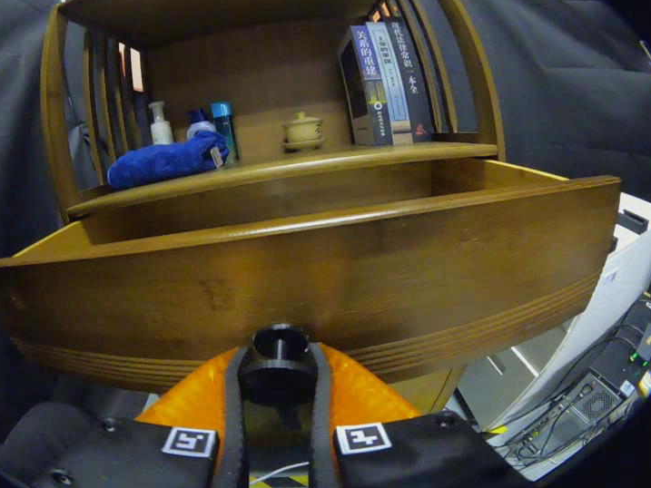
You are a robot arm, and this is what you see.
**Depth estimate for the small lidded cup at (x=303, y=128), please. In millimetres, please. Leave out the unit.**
525

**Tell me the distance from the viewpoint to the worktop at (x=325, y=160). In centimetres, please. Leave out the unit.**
29.8

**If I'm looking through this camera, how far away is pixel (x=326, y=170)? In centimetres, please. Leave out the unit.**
29.9

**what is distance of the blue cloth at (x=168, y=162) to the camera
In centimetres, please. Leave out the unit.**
36.9

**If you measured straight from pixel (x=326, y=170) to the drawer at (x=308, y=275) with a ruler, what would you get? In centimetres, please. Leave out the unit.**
18.9

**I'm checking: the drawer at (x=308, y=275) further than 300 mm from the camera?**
no

